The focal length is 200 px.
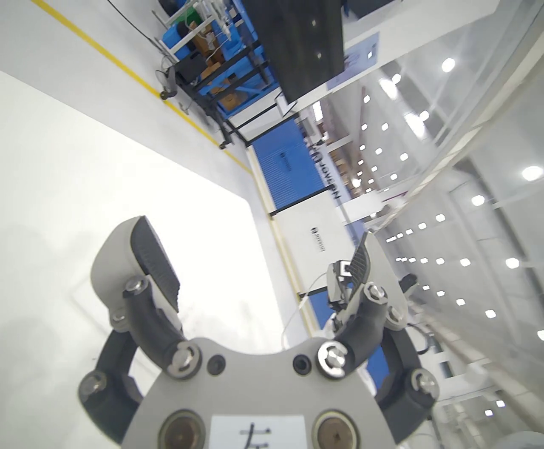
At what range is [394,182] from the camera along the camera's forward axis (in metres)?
7.047

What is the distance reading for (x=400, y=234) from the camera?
25.093 feet

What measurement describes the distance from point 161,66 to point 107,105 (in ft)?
3.932

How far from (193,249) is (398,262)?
9.240 m

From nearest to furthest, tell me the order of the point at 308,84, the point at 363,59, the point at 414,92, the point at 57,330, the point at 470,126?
the point at 57,330 → the point at 308,84 → the point at 363,59 → the point at 470,126 → the point at 414,92

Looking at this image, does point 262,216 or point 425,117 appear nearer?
point 262,216

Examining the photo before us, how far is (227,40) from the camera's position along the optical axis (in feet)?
7.822

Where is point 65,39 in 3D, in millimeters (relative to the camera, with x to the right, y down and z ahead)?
(-1199, -1110, 1055)

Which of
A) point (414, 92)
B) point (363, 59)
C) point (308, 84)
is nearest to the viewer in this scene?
point (308, 84)

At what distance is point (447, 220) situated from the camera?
237.92 inches

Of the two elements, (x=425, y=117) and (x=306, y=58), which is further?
(x=425, y=117)

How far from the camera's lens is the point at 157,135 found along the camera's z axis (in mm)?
1559

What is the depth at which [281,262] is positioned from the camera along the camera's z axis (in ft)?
9.985

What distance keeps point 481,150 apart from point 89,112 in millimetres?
7684

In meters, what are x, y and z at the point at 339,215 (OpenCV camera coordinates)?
(1.102, -0.126, 2.963)

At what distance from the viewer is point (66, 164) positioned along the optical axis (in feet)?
0.843

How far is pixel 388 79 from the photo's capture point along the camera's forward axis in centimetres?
536.6

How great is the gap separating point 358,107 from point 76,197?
26.643 feet

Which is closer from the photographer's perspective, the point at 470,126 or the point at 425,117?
the point at 470,126

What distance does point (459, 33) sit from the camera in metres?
3.333

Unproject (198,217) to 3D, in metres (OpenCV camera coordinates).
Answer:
(-0.159, -0.015, 0.488)

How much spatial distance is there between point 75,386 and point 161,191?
1.055 feet

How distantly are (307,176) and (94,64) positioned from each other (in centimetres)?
268.3
